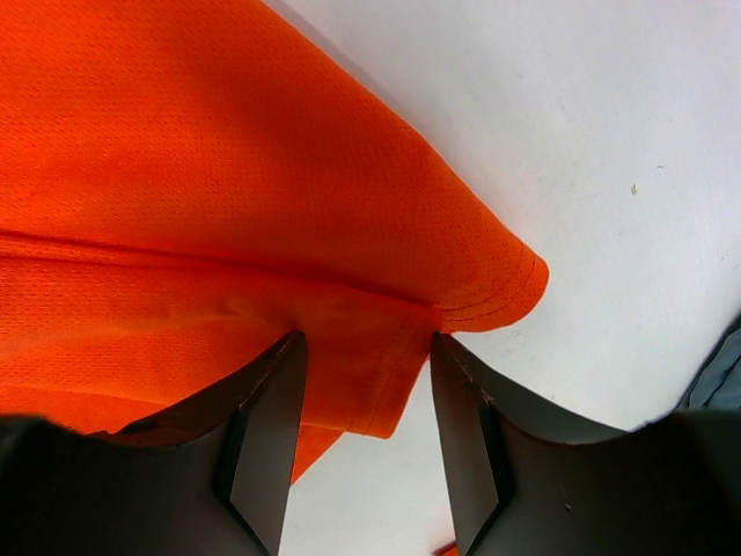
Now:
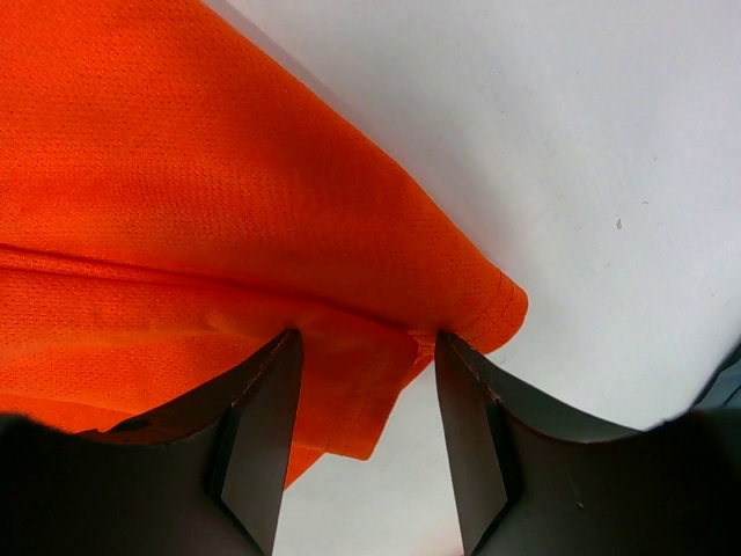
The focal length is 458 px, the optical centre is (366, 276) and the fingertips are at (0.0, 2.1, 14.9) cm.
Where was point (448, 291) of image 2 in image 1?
[468, 263]
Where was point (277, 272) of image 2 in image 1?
[299, 249]
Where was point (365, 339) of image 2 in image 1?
[385, 317]
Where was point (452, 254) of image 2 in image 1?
[471, 225]
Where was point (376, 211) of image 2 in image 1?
[394, 183]
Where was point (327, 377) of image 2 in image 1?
[348, 357]
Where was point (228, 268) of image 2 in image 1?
[247, 248]
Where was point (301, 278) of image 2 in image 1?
[324, 254]
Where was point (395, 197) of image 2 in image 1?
[414, 168]
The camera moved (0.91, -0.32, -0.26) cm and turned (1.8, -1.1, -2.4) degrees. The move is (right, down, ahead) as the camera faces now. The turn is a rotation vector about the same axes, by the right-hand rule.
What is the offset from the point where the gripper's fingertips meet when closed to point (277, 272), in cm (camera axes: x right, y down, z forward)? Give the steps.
Same point in image 1: (299, 249)
Lens distortion: small
With the camera's turn undone = (299, 249) rotated by (-1.8, 1.1, 2.4) degrees = (309, 261)
Parallax in x = 309 - 277 = 32 px
Pixels from centre = 309 - 366 = -57 px
Depth = (focal length · move right - pixels from centre · move ahead) / parallax = (458 · 0.91 - (-57) · (-0.26)) / 32 = (416.78 - 14.82) / 32 = 401.96 / 32 = 12.6 cm
Right of the camera = (x - centre x) · depth / focal length = (277 - 366) · 12.6 / 458 = -2.4 cm
Down from the camera = (y - centre y) · depth / focal length = (272 - 276) · 12.6 / 458 = -0.1 cm
Offset = (right, down, depth) - fingertips = (-2.4, -0.1, 12.6) - (0.0, 2.1, 14.9) = (-2.4, -2.2, -2.3) cm
If I closed now, would that point be between the fingertips? no
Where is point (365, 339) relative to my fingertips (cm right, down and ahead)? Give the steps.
Same point in image 1: (385, 317)
Lens distortion: small
With the camera's turn undone = (385, 317) rotated by (-1.8, 1.1, 2.4) degrees = (392, 333)
Parallax in x = 392 - 365 = 27 px
Pixels from centre = 392 - 366 = 26 px
Depth = (focal length · move right - pixels from centre · move ahead) / parallax = (458 · 0.91 - 26 · (-0.26)) / 27 = (416.78 - (-6.76)) / 27 = 423.54 / 27 = 15.7 cm
Right of the camera = (x - centre x) · depth / focal length = (365 - 366) · 15.7 / 458 = 0.0 cm
Down from the camera = (y - centre y) · depth / focal length = (339 - 276) · 15.7 / 458 = 2.2 cm
Offset = (right, down, depth) - fingertips = (0.0, 2.2, 15.7) - (0.0, 2.1, 14.9) = (0.0, 0.1, 0.8) cm
If I closed now, would that point be between the fingertips? yes
